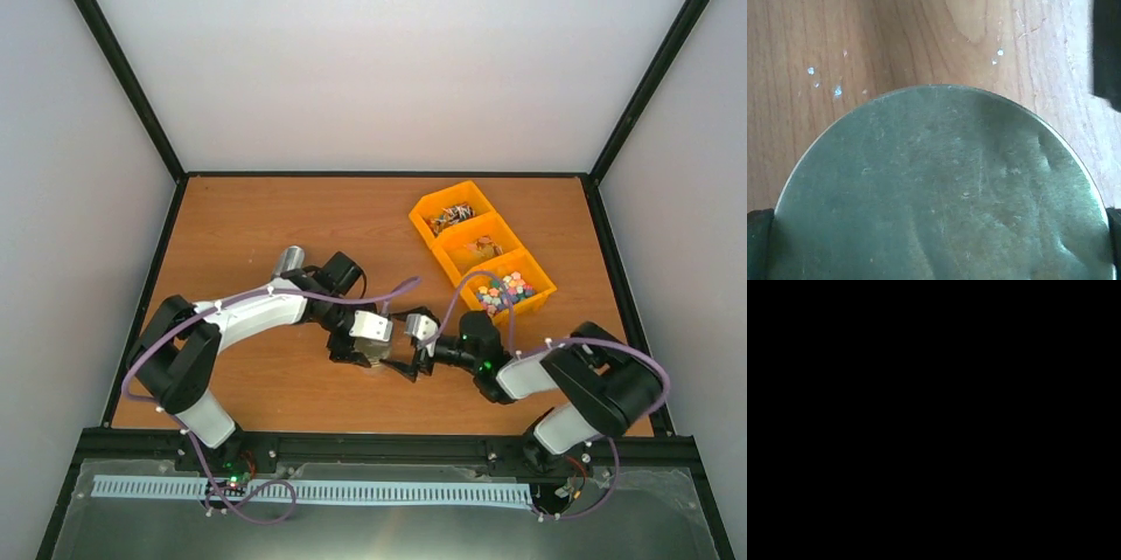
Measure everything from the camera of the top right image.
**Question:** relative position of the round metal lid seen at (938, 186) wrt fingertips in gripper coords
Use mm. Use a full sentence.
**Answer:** The three-part move needed to put the fingertips on the round metal lid seen at (938, 186) is 0 millimeters to the right, 15 millimeters up and 0 millimeters forward.

